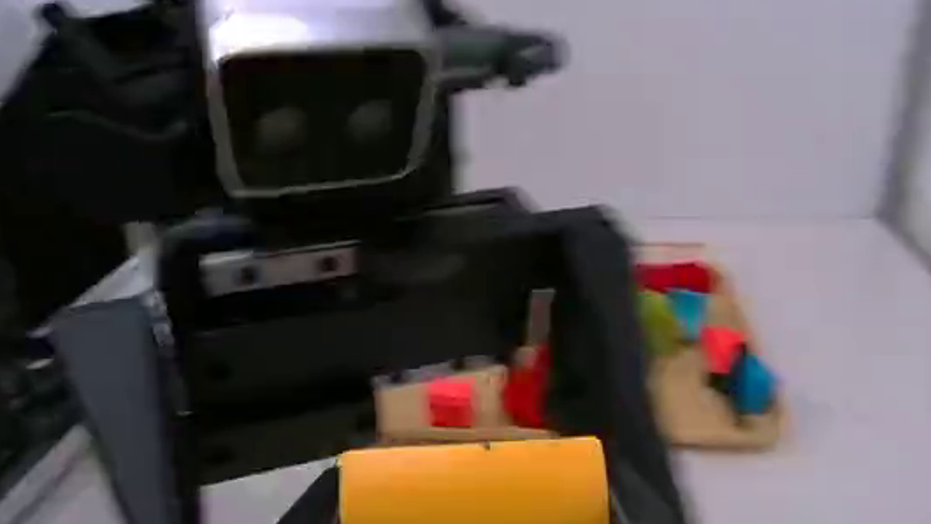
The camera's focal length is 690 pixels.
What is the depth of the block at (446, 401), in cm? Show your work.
Physical size ≈ 3.2 cm
Opposite edges: (427, 401), (473, 401)
Size in the image = 473 - 427 = 46 px
Distance from the camera = focal length · physical size / size in the image = 690 · 3.2 / 46 = 48.0 cm
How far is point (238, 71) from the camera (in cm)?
11.9
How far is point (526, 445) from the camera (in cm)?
8.9
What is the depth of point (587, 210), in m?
0.191
